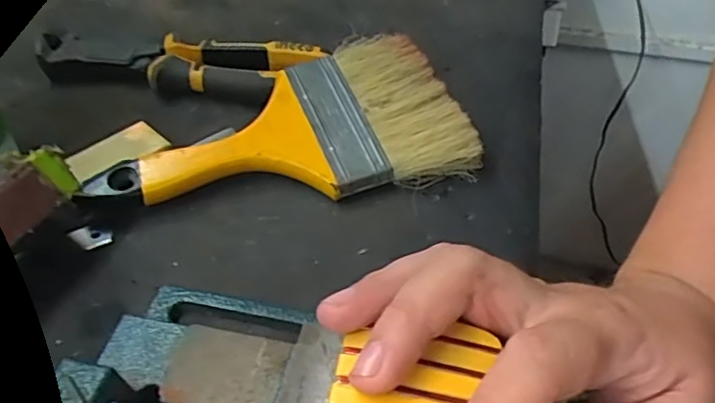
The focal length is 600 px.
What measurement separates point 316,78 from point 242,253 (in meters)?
0.123

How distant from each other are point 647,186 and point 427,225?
90.8 centimetres

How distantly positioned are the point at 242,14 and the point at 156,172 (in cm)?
23.9

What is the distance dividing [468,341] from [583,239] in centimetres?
102.1

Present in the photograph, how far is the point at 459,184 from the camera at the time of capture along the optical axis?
364mm

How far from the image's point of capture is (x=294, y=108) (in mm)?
362

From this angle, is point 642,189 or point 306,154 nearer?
point 306,154

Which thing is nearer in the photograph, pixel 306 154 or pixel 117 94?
pixel 306 154

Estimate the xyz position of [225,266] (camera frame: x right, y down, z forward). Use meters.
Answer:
(-0.070, 0.034, 0.322)

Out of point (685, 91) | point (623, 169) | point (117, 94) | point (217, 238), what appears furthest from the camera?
point (623, 169)

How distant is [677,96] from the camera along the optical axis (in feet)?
3.117

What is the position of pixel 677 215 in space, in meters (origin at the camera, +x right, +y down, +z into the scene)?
(0.155, 0.007, 0.293)

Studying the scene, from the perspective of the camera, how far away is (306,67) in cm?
38.2

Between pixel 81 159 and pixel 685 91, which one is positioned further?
pixel 685 91

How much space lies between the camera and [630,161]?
3.422 ft

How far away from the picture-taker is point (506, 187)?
1.201ft

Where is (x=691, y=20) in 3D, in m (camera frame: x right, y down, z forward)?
(0.496, -0.268, 0.898)

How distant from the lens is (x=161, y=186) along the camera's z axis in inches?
13.19

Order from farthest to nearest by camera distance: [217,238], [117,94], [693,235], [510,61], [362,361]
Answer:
[510,61]
[117,94]
[217,238]
[693,235]
[362,361]

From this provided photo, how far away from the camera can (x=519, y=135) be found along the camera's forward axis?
40.3 centimetres

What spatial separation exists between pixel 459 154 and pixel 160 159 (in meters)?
0.172

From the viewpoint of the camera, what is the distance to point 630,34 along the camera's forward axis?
0.915 metres
